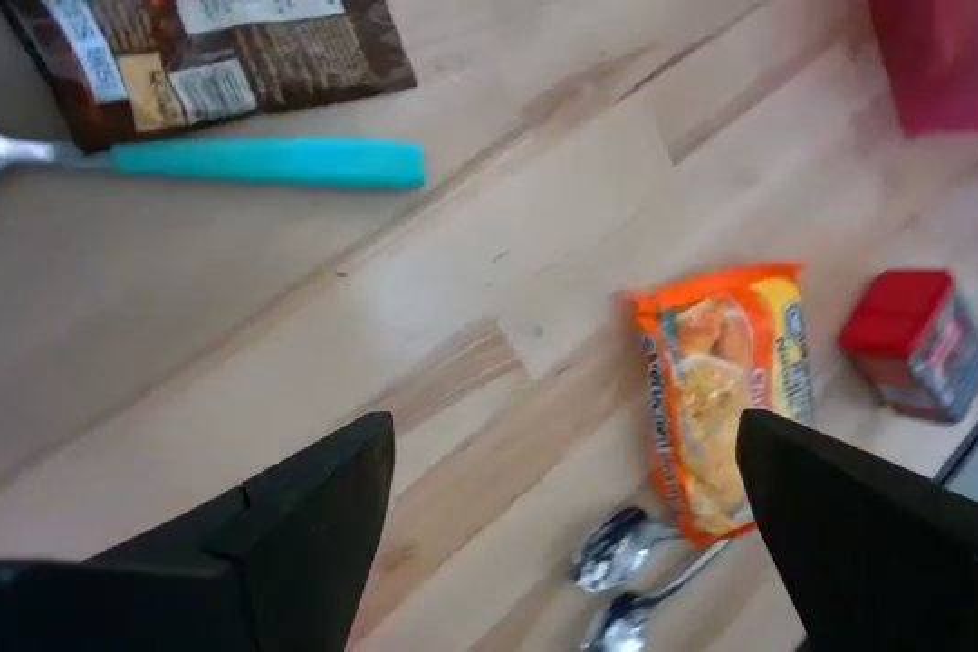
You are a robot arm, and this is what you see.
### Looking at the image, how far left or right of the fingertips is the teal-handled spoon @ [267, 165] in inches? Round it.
4 inches to the left.

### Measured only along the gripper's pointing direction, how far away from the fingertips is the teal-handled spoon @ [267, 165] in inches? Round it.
It's 5 inches.

